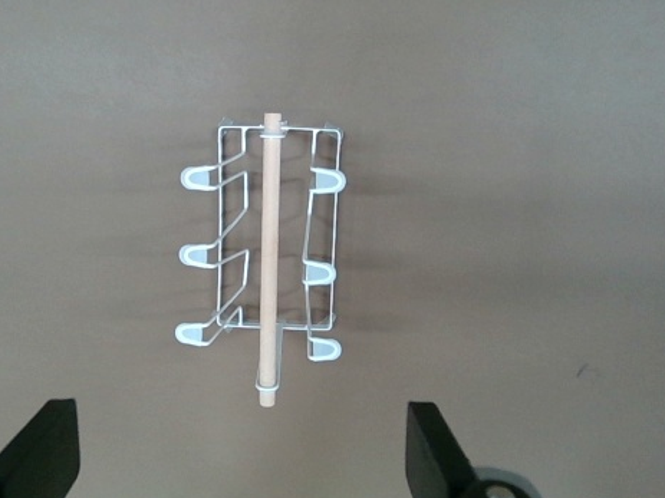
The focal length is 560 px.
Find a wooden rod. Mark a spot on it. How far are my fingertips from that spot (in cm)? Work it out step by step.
Where the fingertips would meet: at (242, 434), depth ≈ 16.4 cm
Wooden rod: at (267, 369), depth ≈ 47.4 cm
Forward = object depth - fingertip depth = 47.4 - 16.4 = 31.0 cm
Right of the fingertips ≈ 0.2 cm
Down from the fingertips ≈ 6.1 cm
Total distance = sqrt(forward^2 + right^2 + down^2) = sqrt(31.0^2 + 0.2^2 + 6.1^2) = 31.6 cm
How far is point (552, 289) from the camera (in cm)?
63.2
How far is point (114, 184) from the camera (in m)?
0.633
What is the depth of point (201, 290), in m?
0.651
